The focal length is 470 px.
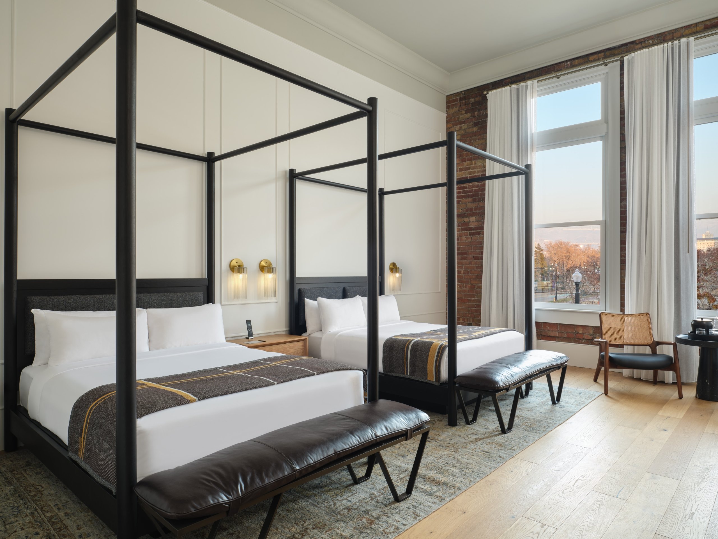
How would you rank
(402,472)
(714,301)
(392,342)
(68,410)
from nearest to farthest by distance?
(68,410)
(402,472)
(392,342)
(714,301)

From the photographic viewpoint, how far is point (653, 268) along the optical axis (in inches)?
199

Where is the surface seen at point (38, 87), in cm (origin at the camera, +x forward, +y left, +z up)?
(329, 225, 128)

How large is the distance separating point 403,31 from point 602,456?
5.05 metres

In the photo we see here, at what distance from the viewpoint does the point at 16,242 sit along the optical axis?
3.04m

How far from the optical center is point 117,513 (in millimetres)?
1855

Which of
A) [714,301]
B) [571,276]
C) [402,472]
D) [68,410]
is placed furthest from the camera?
[571,276]

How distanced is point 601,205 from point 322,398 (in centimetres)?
465

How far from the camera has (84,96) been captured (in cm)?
350

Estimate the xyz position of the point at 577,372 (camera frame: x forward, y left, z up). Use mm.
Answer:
(5543, -2589, -1212)

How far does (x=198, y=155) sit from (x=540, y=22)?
4.30m

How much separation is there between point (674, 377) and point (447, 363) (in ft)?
9.60

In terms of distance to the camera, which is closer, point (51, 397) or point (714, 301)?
point (51, 397)

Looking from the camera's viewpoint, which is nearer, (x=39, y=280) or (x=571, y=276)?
(x=39, y=280)

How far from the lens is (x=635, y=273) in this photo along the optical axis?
519cm

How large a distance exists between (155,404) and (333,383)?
3.22ft

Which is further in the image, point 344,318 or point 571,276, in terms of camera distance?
point 571,276

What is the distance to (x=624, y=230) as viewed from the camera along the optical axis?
5473 millimetres

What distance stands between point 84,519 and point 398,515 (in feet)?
4.99

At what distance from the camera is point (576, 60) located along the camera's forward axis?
5809mm

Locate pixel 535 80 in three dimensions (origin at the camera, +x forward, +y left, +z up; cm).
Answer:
(607, -229, 244)

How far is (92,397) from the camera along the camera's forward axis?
220 cm

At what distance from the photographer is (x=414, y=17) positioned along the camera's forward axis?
5.44m
